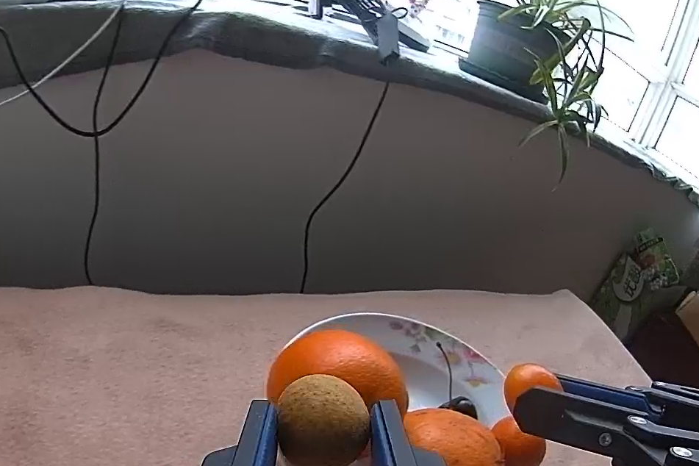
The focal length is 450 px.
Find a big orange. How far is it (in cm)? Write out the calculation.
Position in the image: (342, 354)
Opposite edges: (273, 363), (400, 373)
Size in pixels = sqrt((400 - 273)**2 + (373 - 363)**2) = 127 px
Actual size ~ 6.1 cm
Distance = focal length * actual size / size in pixels = 450 * 6.1 / 127 = 21.6 cm
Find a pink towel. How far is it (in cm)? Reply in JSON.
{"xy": [32, 400], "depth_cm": 22.0}
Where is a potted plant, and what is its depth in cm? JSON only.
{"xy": [539, 45], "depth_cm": 45.9}
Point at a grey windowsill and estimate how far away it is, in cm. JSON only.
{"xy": [53, 29], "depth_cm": 28.4}
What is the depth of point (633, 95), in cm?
152.5
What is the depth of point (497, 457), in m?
0.210
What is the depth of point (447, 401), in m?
0.293
